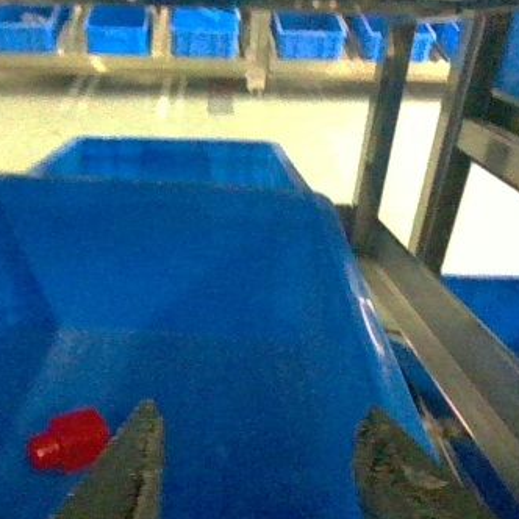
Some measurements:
Width of the small glossy red plastic brick located at [75, 436] greater than 6 cm? Write 1 for yes and 0 for no.
0

what depth is the small glossy red plastic brick located at [75, 436] at
46.4 cm

What does the small glossy red plastic brick located at [75, 436] measure lengthwise?
6.0 cm

